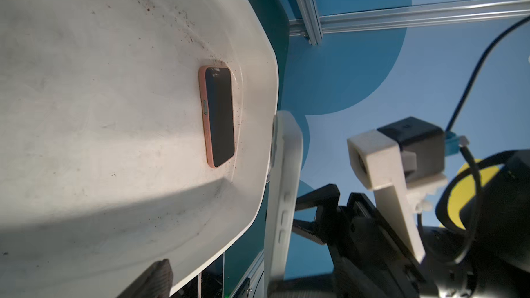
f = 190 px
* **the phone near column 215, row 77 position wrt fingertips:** 5.6 centimetres to the left, then 5.0 centimetres up, then 23.9 centimetres forward
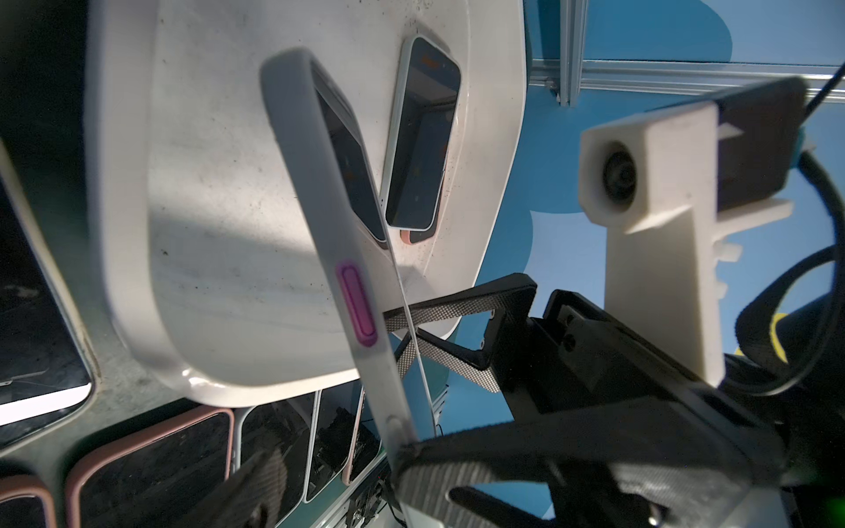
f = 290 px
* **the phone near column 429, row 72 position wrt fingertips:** 1.2 centimetres to the right, then 12.7 centimetres up, then 24.6 centimetres forward
